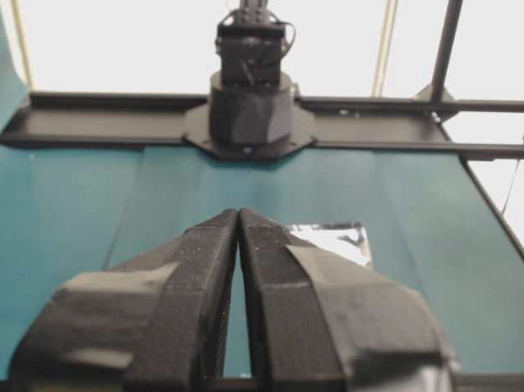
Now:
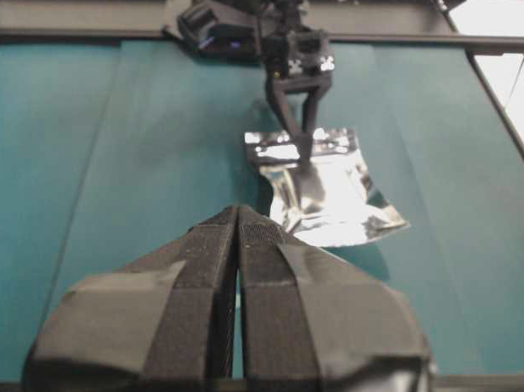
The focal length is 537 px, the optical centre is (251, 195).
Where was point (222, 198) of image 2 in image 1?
[235, 284]
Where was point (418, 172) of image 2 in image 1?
[419, 262]
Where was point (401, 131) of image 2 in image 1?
[401, 226]
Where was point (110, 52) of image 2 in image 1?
[134, 156]
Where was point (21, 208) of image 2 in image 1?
[48, 291]
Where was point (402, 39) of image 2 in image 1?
[400, 146]
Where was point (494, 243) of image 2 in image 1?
[494, 327]
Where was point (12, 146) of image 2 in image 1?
[42, 235]
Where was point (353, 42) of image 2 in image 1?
[355, 149]
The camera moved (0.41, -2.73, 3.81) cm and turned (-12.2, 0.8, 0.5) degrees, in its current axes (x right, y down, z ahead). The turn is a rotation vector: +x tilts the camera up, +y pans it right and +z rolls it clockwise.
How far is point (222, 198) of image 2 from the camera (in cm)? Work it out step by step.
Match in image 1: (235, 284)
Lens distortion: small
With the camera's turn undone = (235, 284) rotated by (12.2, -0.8, -0.5) degrees = (228, 169)
Shift in y = 169 - 198 = -29 px
Pixels from centre = 169 - 195 = -26 px
Depth = (focal length * move down - pixels from centre * move ahead) / shift = (537 * (-2.73) - (-26) * 3.81) / (-29) = (-1466.01 - (-99.06)) / (-29) = -1366.95 / (-29) = 47.1 cm
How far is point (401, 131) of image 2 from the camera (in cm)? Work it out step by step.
Match in image 1: (401, 226)
Lens distortion: small
With the camera's turn undone = (401, 226) rotated by (12.2, -0.8, -0.5) degrees = (394, 110)
Shift in y = 110 - 131 = -21 px
Pixels from centre = 110 - 195 = -85 px
Depth = (focal length * move down - pixels from centre * move ahead) / shift = (537 * (-2.73) - (-85) * 3.81) / (-21) = (-1466.01 - (-323.85)) / (-21) = -1142.16 / (-21) = 54.4 cm
